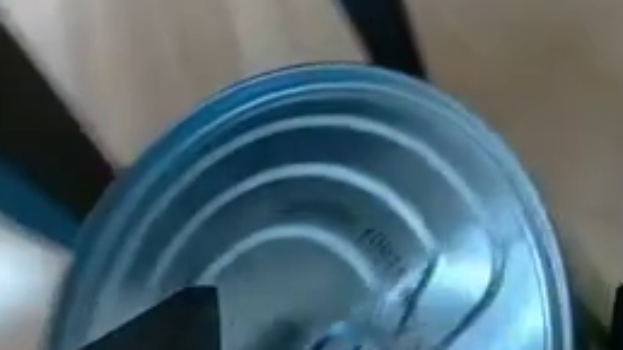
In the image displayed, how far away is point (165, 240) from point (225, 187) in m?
0.014

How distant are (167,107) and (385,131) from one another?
0.087 metres

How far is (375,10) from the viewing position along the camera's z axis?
123mm

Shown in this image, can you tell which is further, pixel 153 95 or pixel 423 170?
pixel 153 95

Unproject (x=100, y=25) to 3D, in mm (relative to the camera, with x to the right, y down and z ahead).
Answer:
(-58, -41, 218)

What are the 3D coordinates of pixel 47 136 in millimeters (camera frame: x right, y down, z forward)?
(-50, -7, 151)

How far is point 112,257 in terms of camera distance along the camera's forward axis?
0.131m

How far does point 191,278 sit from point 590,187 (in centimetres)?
6.6

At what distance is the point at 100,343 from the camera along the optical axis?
3.33 inches

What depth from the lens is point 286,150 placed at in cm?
12.1

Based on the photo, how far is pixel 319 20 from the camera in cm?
17.3

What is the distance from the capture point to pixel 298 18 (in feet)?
0.580

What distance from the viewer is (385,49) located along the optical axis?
126 mm

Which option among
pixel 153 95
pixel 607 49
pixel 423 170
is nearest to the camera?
pixel 423 170

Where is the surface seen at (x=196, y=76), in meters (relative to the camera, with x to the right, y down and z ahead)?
(-0.027, -0.023, 0.188)

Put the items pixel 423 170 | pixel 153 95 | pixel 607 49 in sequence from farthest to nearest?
pixel 153 95, pixel 607 49, pixel 423 170

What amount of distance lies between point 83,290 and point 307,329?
4.0 centimetres

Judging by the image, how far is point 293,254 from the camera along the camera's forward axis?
122 mm

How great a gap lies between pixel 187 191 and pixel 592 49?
2.90 inches

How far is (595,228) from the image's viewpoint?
122 millimetres

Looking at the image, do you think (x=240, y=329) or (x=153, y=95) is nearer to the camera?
(x=240, y=329)

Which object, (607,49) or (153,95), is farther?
(153,95)

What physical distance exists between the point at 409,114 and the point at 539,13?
4.7 centimetres
